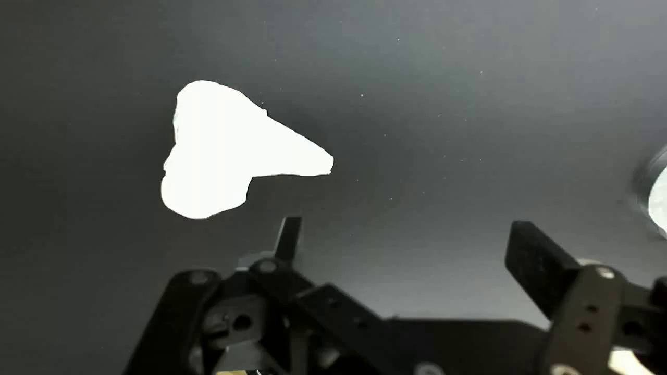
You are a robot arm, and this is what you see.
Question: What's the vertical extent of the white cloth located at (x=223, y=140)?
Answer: 1.1 inches

